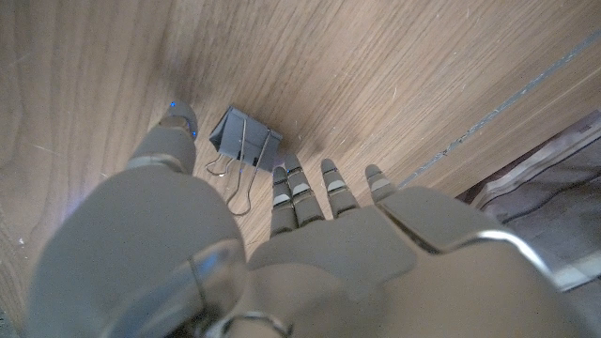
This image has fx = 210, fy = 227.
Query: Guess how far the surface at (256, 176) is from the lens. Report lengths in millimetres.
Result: 225 mm
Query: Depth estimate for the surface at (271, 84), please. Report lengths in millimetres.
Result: 152 mm
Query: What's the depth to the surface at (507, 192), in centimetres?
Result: 45.8 cm
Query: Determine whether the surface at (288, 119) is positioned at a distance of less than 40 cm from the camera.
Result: yes
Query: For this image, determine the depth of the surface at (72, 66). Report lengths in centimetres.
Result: 11.0 cm
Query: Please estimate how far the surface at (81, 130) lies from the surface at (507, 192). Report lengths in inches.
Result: 27.0 in
